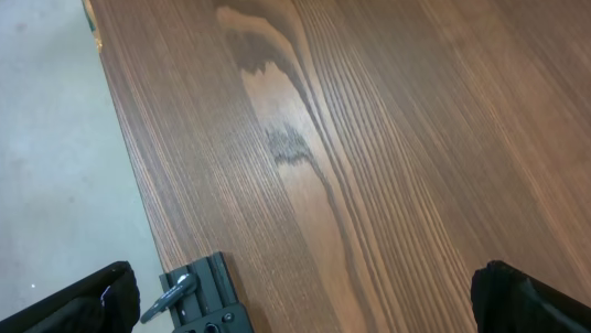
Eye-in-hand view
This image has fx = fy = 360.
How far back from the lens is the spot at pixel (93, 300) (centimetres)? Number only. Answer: 8.0
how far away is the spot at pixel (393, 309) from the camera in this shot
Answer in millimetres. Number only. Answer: 370
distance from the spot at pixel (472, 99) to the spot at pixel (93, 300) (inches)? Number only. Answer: 18.5
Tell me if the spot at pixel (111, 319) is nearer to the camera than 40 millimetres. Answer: nope
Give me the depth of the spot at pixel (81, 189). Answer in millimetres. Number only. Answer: 1141
